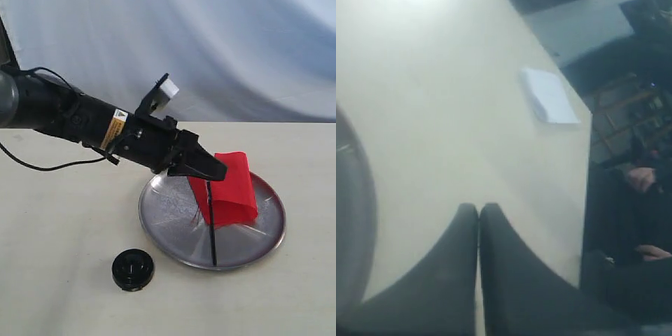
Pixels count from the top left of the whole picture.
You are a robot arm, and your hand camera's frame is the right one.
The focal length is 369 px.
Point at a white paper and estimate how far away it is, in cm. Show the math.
Location: (548, 95)
Edge pixels: (533, 69), (560, 124)
Size in the image = √((560 − 533)² + (124 − 69)²) = 61 px
Real size ≈ 10.3 cm
Distance = focal length × real size / size in the image = 369 × 10.3 / 61 = 62.3 cm
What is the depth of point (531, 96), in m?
0.585
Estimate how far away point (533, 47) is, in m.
0.685
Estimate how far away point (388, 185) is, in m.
0.326
